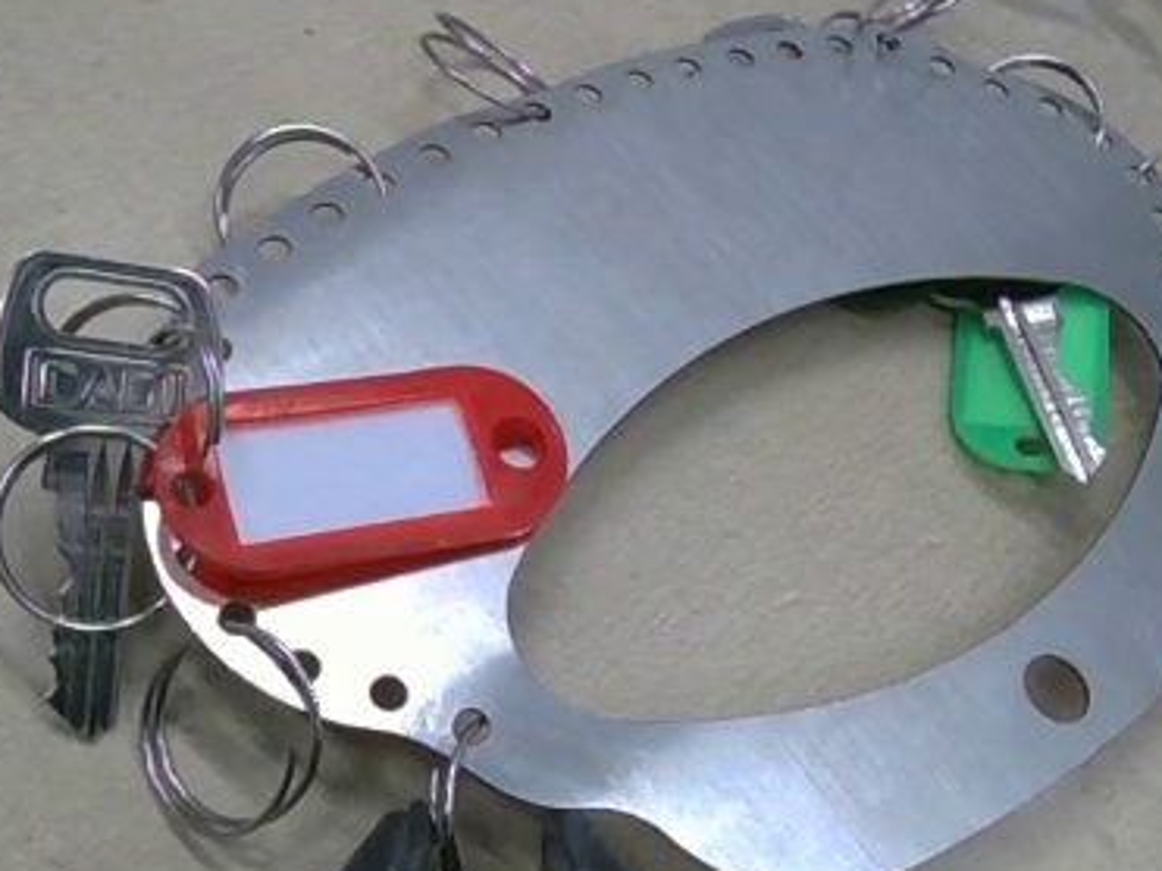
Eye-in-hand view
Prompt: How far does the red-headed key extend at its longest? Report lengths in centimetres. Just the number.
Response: 4.7

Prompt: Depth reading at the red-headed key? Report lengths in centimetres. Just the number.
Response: 15.4

